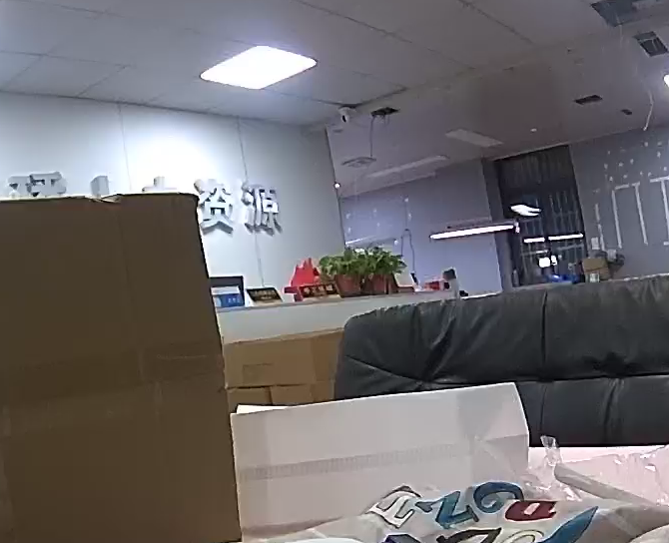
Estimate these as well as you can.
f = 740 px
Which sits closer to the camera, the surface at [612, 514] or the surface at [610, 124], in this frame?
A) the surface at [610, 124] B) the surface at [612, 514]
B
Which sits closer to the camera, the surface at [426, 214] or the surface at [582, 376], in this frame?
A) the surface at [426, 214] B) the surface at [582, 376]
B
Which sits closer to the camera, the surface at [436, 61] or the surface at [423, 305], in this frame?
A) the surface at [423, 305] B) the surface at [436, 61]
A
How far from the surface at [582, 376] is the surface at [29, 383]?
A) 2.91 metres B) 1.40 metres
B
